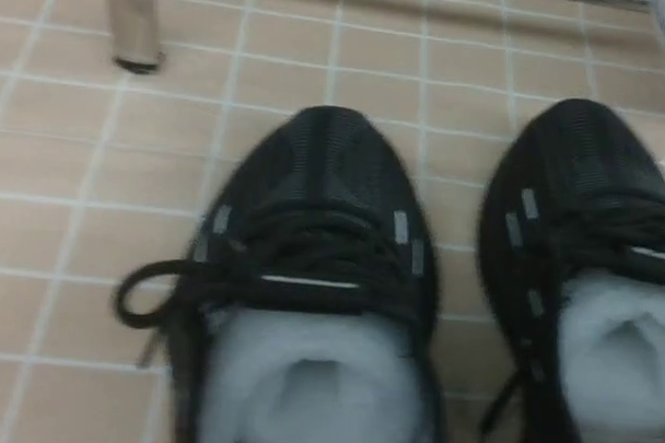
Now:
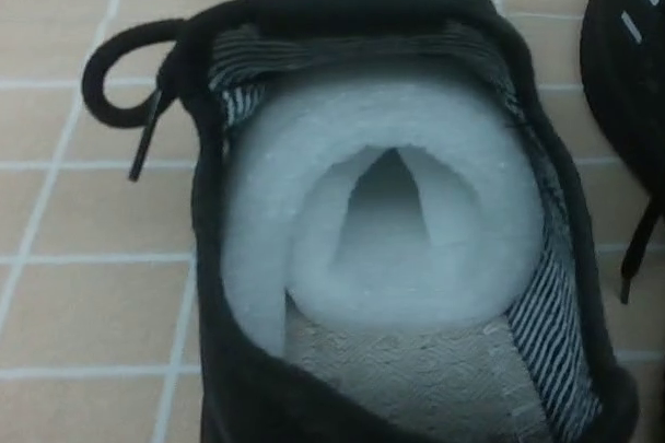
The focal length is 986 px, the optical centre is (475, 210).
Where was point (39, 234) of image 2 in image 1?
[44, 338]
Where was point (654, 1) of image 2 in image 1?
[530, 215]
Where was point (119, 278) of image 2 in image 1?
[105, 383]
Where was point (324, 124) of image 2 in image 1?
[284, 337]
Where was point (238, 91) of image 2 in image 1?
[219, 310]
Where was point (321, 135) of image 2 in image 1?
[281, 344]
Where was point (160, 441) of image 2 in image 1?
out of view
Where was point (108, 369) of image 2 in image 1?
out of view
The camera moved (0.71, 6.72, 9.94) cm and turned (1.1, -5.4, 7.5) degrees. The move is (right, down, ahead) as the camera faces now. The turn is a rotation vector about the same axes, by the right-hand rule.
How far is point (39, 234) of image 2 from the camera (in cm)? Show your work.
In image 1: (44, 338)
Lens distortion: small
With the camera's turn undone = (44, 338) rotated by (-1.1, 5.4, -7.5) degrees = (170, 400)
Shift in y = 400 − 234 = 166 px
Pixels from centre = 400 − 210 = 190 px
Depth = (focal length × move down − pixels from centre × move ahead) ÷ shift = (986 × 6.72 − 190 × 9.94) ÷ 166 = (6625.92 − 1888.6) ÷ 166 = 4737.32 ÷ 166 = 28.5 cm
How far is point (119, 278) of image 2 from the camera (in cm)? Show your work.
In image 1: (105, 383)
Lens distortion: small
With the camera's turn undone = (105, 383) rotated by (-1.1, 5.4, -7.5) degrees = (232, 437)
Shift in y = 437 − 278 = 159 px
Pixels from centre = 437 − 210 = 227 px
Depth = (focal length × move down − pixels from centre × move ahead) ÷ shift = (986 × 6.72 − 227 × 9.94) ÷ 159 = (6625.92 − 2256.38) ÷ 159 = 4369.54 ÷ 159 = 27.5 cm
